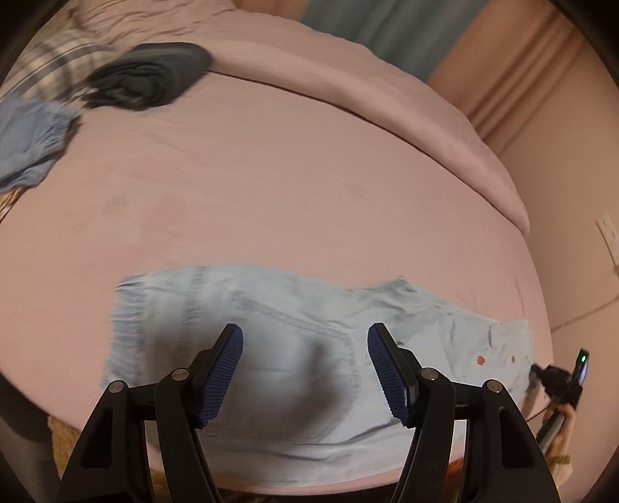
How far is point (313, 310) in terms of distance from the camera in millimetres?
189

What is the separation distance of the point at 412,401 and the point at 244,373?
0.385 ft

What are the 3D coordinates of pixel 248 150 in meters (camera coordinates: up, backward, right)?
(0.146, -0.285, -0.076)

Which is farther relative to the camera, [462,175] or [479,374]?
[462,175]

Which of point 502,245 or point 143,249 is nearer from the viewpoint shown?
point 143,249

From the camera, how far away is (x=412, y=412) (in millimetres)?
61

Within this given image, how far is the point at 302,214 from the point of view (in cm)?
26.0

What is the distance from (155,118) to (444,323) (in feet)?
1.59

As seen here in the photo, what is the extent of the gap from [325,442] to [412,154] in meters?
0.55

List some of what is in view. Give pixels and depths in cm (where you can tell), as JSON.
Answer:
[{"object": "dark rolled garment", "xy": [150, 79]}, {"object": "pink bed", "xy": [271, 185], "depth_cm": 26.7}, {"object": "folded pink duvet", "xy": [387, 77], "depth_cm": 60.6}, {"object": "plaid pillow", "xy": [50, 69]}, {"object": "folded blue garment", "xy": [31, 136]}]

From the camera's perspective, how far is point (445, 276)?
0.30 metres

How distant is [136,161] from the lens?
21.8 centimetres

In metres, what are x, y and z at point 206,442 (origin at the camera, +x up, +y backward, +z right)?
(-0.122, -0.119, -0.068)

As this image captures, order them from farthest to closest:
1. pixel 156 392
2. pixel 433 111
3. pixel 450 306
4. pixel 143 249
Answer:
pixel 433 111 → pixel 450 306 → pixel 143 249 → pixel 156 392

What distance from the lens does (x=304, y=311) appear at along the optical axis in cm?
18.5

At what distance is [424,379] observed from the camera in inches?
2.75

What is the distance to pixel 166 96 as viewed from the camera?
27.4cm

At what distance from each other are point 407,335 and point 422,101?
0.79 meters
